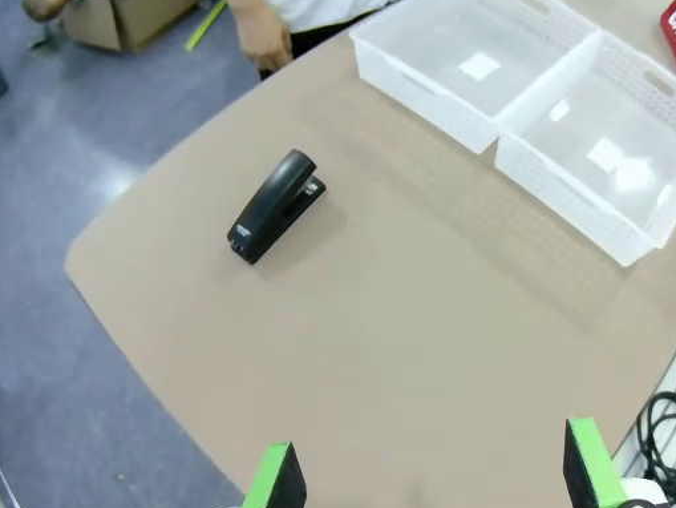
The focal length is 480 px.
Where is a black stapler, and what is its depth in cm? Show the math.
Position in the image: (276, 206)
Edge pixels: (233, 249), (313, 164)
Apparent size = √((313 - 233)² + (249 - 164)²) = 117 px
Real size ≈ 11.7 cm
Distance from the camera = focal length × real size / apparent size = 480 × 11.7 / 117 = 48.0 cm
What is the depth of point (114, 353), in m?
1.370
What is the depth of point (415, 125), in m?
0.556
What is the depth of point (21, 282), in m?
1.450
